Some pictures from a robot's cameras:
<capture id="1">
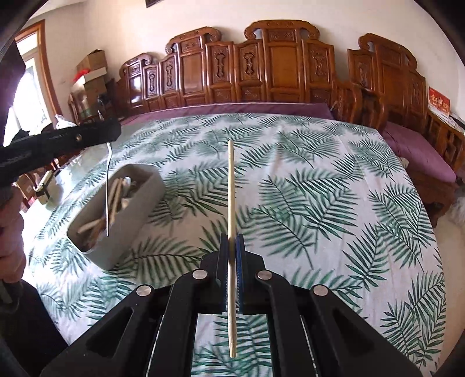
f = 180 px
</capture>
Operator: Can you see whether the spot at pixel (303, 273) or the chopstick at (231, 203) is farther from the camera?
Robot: spot at pixel (303, 273)
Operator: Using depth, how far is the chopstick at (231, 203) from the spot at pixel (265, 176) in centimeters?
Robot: 19.8
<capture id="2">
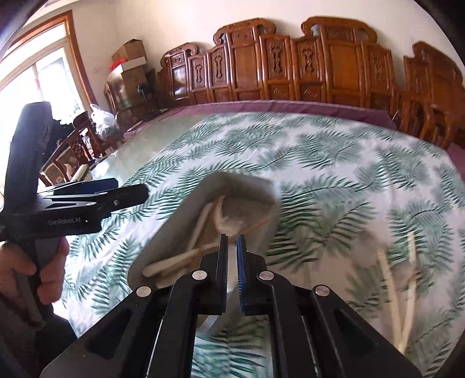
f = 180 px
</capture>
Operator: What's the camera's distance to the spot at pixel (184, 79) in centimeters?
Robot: 138.8
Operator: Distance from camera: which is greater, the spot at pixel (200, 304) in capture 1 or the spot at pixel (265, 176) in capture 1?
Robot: spot at pixel (265, 176) in capture 1
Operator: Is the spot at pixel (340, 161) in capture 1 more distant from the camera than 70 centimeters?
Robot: no
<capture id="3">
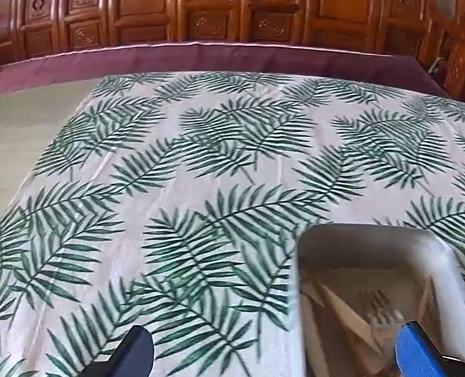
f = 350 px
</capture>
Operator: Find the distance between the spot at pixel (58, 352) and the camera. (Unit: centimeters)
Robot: 21.2
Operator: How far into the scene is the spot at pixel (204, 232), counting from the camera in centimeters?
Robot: 30.4
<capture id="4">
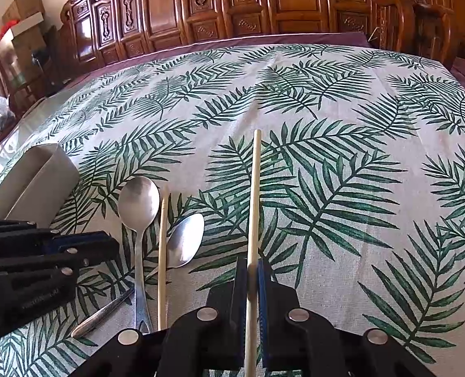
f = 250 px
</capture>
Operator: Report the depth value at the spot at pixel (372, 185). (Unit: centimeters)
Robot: 18.2
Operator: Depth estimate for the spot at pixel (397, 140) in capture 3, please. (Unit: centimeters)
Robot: 43.7
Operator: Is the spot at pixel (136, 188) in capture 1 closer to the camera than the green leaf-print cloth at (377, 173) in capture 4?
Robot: no
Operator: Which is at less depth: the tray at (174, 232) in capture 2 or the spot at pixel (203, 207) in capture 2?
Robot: tray at (174, 232) in capture 2
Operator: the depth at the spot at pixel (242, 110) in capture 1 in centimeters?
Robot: 98.6
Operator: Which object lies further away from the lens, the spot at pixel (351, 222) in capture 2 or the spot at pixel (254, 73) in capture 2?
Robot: spot at pixel (254, 73) in capture 2
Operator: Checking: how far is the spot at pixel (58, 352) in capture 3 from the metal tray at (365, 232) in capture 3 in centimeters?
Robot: 24.8
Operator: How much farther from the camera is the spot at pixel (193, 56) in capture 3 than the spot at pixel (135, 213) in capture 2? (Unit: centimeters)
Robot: 65.7
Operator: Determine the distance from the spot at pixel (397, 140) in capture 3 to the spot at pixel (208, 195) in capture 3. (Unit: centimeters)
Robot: 27.8
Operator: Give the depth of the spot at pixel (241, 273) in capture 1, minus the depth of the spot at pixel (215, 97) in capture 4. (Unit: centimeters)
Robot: -25.4
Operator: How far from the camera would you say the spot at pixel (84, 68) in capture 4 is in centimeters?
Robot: 146.5
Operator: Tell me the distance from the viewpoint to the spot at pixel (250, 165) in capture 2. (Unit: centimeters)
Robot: 36.4
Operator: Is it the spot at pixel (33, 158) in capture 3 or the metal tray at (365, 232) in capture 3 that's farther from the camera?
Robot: spot at pixel (33, 158) in capture 3
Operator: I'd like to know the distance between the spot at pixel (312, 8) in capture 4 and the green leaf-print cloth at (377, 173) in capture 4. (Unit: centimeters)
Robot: 104.9
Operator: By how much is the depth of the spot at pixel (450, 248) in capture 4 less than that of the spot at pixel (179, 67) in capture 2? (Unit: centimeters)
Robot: 120.4
